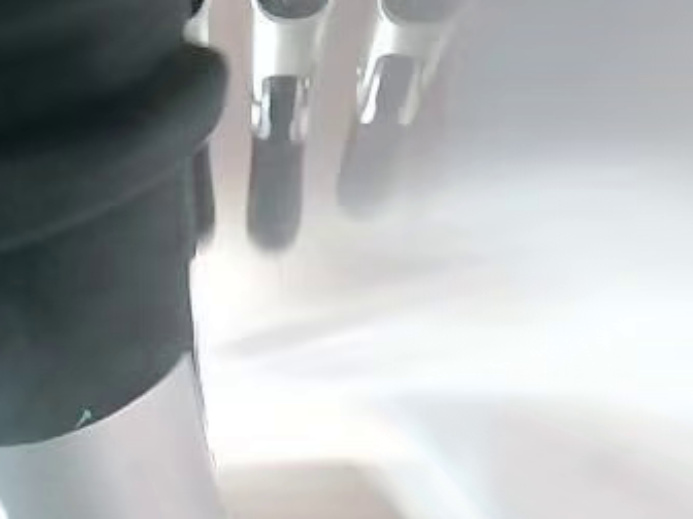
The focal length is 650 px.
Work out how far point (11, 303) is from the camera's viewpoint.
6.1 centimetres or so.

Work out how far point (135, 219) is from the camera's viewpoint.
6.5 centimetres or so.

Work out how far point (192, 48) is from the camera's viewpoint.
6.9 centimetres or so.

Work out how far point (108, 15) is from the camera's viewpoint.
5.3 centimetres or so.

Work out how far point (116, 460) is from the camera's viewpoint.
7.4 centimetres or so.

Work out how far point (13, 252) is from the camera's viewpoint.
5.7 centimetres or so.

